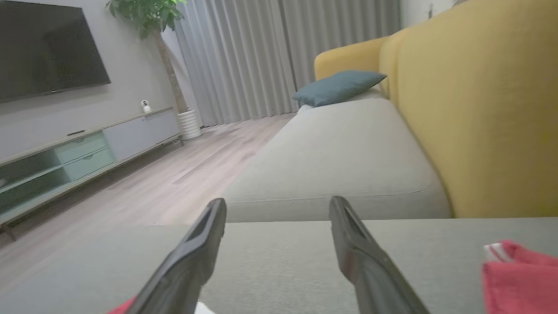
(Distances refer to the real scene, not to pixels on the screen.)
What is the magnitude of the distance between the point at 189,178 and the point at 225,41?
8.286ft

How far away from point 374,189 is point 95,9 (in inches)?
133.11

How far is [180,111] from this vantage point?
3530 mm

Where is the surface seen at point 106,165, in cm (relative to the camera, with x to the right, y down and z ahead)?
(-153.9, 7.5, 225.4)

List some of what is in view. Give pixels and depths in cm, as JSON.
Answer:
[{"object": "flat black television", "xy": [19, 50], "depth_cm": 196.2}, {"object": "teal cushion", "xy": [339, 87], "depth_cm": 162.3}]

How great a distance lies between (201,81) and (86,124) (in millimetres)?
1979

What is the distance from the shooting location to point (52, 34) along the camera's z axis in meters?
2.220

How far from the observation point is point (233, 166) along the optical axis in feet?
6.593

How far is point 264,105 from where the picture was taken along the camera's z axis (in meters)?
3.965

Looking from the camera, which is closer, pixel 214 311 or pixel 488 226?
pixel 214 311

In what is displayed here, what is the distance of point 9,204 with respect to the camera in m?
1.612

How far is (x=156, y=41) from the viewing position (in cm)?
331.7

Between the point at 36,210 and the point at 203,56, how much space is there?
9.367 feet

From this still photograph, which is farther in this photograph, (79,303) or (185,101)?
(185,101)

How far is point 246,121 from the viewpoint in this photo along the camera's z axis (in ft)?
12.827

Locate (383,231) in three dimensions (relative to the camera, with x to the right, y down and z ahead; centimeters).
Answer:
(15.1, 10.8, 36.5)

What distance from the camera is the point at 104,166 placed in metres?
2.235

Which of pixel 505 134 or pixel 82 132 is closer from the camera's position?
pixel 505 134
